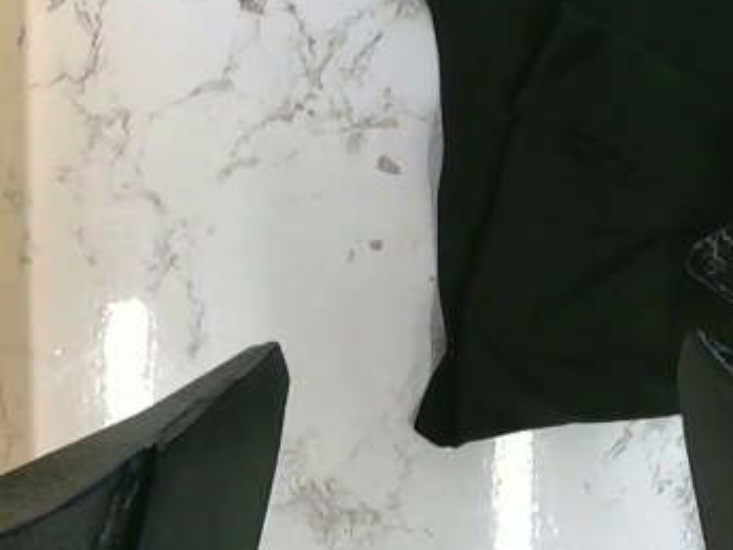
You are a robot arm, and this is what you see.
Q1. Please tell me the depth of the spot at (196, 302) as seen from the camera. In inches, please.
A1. 13.4

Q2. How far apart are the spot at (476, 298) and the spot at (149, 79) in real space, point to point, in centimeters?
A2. 15.8

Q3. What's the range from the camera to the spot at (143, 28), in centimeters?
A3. 34.3

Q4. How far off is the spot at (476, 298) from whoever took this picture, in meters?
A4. 0.349

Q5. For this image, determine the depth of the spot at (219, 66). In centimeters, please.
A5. 34.6

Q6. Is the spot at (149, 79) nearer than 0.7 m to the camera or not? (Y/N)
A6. Y

